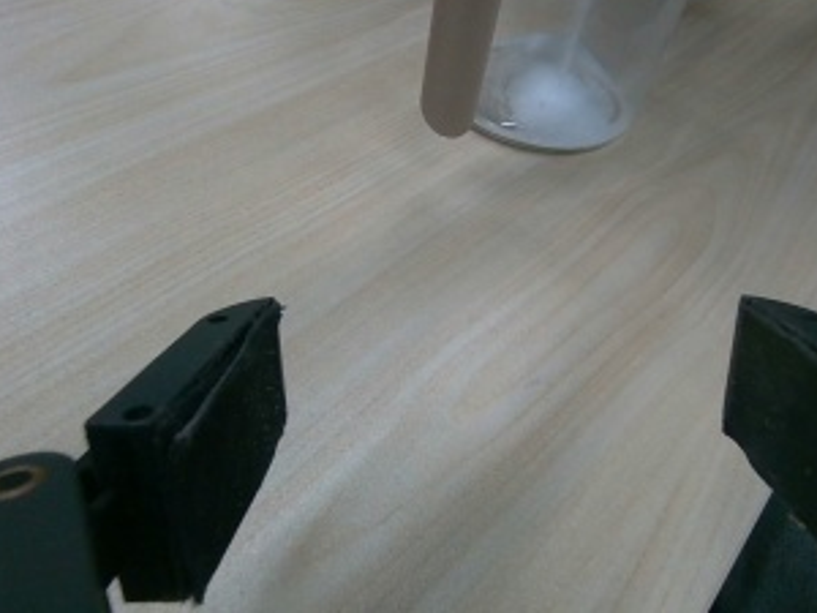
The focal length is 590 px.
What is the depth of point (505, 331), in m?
0.16
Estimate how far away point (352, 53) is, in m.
0.24
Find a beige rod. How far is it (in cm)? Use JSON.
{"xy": [458, 58], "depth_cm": 15.5}
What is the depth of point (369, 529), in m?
0.12
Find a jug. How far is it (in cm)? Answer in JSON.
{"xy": [543, 61], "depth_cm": 18.5}
